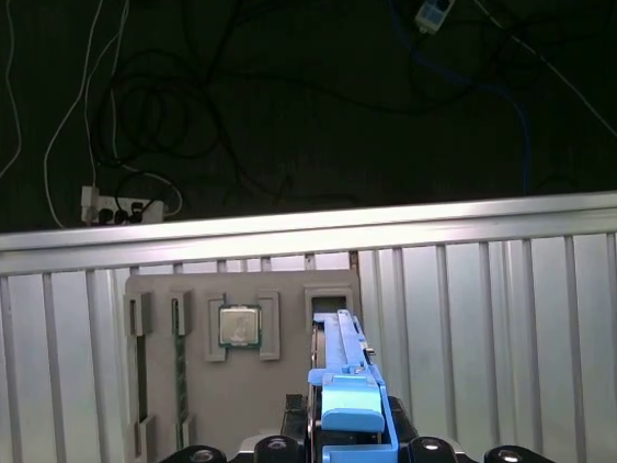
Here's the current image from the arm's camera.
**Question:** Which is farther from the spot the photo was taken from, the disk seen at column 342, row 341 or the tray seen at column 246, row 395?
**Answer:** The tray.

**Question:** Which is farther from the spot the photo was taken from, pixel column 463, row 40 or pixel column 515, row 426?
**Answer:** Pixel column 463, row 40.

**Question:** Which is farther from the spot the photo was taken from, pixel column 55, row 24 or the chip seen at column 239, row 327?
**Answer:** Pixel column 55, row 24.

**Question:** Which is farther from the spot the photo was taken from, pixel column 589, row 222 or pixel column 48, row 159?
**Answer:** Pixel column 48, row 159.

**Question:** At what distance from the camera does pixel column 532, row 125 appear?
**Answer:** 1.242 m.

